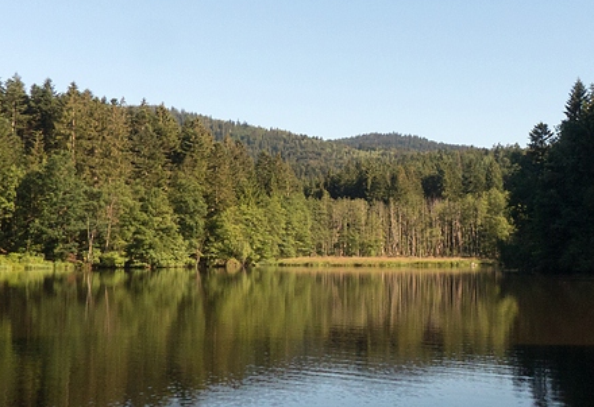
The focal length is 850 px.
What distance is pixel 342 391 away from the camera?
27.1m

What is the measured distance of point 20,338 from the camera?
38.2 m

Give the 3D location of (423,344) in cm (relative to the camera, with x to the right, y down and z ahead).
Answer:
(573, 629, 3833)

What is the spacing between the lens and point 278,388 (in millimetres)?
27368

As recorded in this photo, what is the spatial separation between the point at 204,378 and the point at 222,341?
909cm

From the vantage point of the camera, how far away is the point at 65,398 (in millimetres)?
25572

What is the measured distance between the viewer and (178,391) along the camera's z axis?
2681cm

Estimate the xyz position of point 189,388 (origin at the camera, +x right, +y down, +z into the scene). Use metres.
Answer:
(-3.18, 5.61, 27.22)

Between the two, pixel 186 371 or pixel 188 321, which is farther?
pixel 188 321

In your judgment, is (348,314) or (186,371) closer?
(186,371)

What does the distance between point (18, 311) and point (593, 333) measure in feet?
102

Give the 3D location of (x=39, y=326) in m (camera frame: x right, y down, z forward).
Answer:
(-12.03, 5.74, 42.89)

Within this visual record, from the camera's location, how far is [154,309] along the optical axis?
5360 centimetres

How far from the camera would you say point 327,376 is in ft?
98.0

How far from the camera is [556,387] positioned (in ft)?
85.7

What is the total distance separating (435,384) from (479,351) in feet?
25.4

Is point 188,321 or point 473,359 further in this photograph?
point 188,321

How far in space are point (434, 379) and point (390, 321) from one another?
69.4 feet

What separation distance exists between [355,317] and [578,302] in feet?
51.6

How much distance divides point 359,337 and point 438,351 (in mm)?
6352

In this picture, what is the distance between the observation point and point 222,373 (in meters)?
29.9
